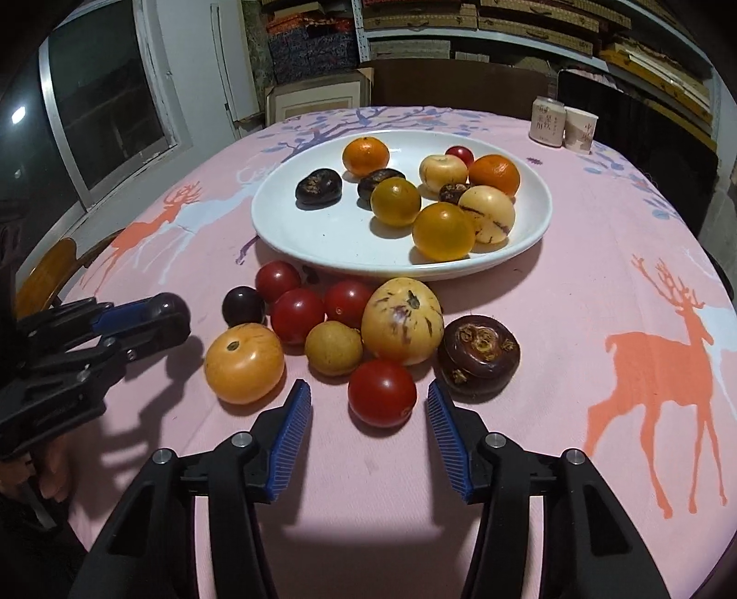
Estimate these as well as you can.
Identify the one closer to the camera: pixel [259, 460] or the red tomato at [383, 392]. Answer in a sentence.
Of pixel [259, 460] and the red tomato at [383, 392], the camera is closer to pixel [259, 460].

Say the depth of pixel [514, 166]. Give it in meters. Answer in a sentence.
The distance from the camera to pixel [514, 166] is 0.196 m.

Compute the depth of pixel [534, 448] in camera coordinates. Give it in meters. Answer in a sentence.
Looking through the camera, pixel [534, 448] is about 0.106 m away.

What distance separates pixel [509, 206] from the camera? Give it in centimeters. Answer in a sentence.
Pixel [509, 206] appears at a camera distance of 16.2 cm.

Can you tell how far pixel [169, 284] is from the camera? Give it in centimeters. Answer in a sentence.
Pixel [169, 284] is at a depth of 20.9 cm.

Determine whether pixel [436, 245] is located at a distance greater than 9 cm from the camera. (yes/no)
yes

